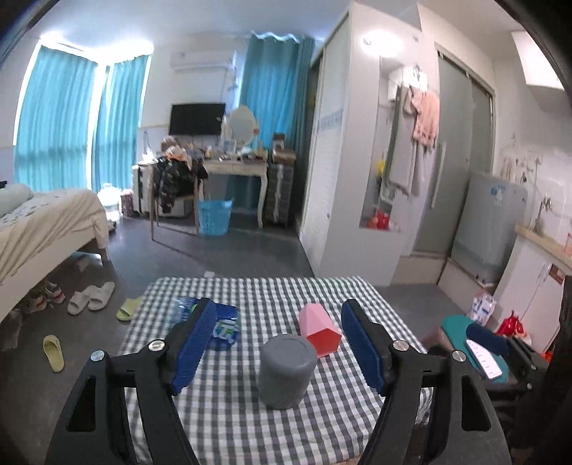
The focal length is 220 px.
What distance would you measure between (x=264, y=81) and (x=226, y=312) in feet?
9.415

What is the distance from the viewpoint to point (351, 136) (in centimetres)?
111.4

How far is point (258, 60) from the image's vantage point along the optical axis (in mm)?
2066

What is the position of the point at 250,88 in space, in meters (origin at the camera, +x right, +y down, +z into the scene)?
(-0.351, -1.972, 2.232)

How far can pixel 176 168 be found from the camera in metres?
1.525

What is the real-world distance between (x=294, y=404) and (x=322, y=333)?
123mm

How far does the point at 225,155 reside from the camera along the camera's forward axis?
2.311 m

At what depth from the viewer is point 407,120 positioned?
101.2 cm

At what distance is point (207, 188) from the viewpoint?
8.719 ft

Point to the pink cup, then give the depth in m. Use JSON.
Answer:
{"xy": [319, 333], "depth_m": 0.327}

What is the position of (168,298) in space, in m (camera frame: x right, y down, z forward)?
(-0.241, 0.116, 0.433)

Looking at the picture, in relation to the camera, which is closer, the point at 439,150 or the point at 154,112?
the point at 439,150

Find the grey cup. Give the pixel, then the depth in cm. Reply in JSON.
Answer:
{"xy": [286, 370], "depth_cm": 21.8}

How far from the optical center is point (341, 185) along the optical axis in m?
1.228

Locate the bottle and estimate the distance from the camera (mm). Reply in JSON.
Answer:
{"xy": [225, 324], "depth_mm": 324}

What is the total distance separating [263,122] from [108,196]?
2184 mm

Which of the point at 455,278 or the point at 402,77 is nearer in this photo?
the point at 402,77

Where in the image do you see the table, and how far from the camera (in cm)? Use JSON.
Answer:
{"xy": [250, 421], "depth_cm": 22.3}

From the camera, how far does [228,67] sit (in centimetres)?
208.2

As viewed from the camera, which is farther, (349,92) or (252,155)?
(252,155)

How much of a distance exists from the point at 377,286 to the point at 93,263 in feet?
7.431
